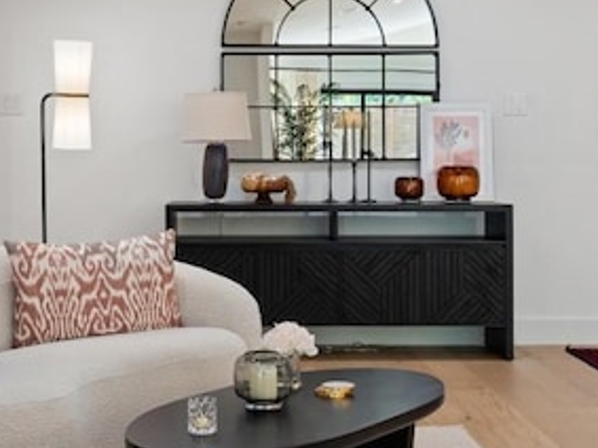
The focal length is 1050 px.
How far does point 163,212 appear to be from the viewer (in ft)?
19.1

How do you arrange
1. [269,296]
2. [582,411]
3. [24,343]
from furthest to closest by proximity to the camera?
1. [269,296]
2. [582,411]
3. [24,343]

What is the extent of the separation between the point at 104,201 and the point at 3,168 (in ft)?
1.91

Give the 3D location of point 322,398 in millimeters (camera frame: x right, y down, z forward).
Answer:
(64, 479, 2939)

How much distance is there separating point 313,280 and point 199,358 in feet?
6.54

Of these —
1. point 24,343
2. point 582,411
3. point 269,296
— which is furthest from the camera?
point 269,296

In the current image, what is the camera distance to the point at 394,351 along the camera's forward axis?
5753mm

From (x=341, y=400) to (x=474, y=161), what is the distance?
3096 millimetres

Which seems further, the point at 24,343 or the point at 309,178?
the point at 309,178

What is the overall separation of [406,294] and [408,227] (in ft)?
1.72

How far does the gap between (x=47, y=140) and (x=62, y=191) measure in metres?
0.29

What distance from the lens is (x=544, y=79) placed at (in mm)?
5868

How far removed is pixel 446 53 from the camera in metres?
5.83

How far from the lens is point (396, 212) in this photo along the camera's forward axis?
5660 mm

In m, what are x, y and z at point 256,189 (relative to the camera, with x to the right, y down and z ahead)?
(-0.22, -0.19, 5.55)

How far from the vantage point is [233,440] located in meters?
2.51

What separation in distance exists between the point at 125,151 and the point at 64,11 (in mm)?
841

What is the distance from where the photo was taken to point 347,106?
229 inches

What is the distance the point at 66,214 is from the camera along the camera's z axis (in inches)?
227

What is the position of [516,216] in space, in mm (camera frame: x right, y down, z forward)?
(1222, -44, 5917)

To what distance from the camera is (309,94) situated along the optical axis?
5.79 meters

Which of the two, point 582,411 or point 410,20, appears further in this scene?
point 410,20
